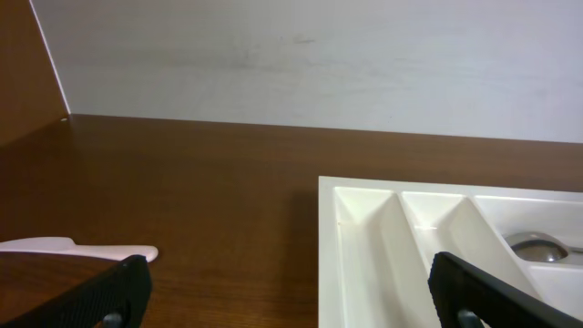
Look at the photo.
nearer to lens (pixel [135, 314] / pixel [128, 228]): pixel [135, 314]
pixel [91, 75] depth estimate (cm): 59.9
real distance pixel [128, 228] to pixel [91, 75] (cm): 42.1
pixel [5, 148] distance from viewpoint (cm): 51.2
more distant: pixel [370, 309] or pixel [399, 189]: pixel [399, 189]
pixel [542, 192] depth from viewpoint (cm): 34.5
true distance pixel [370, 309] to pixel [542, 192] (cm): 25.5
